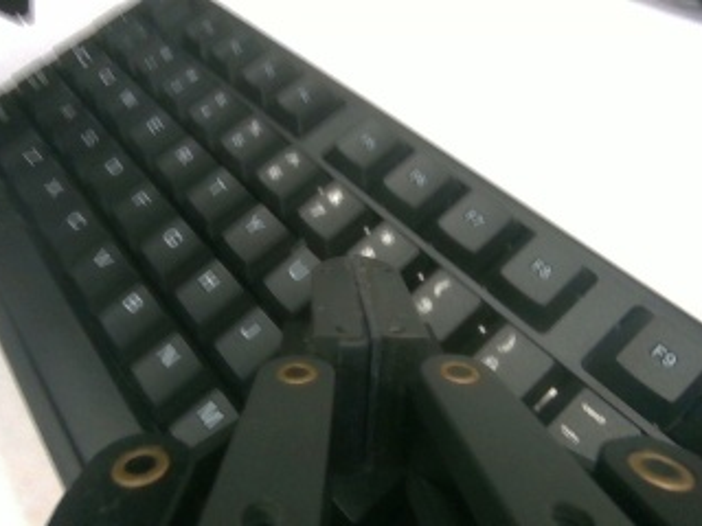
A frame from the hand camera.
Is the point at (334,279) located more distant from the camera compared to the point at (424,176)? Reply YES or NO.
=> NO
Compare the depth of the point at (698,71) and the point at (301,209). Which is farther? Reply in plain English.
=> Comparing the point at (698,71) with the point at (301,209), the object at greater depth is the point at (698,71).
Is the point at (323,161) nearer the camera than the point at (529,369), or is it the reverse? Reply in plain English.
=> Weighing the point at (323,161) against the point at (529,369) for camera distance, the nearer is the point at (529,369).
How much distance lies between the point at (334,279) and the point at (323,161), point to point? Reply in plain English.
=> distance from the point at (334,279) to the point at (323,161) is roughly 2.3 inches
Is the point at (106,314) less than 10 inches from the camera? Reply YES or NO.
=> YES
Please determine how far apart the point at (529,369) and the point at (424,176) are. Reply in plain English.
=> The distance of the point at (529,369) from the point at (424,176) is about 2.1 inches.
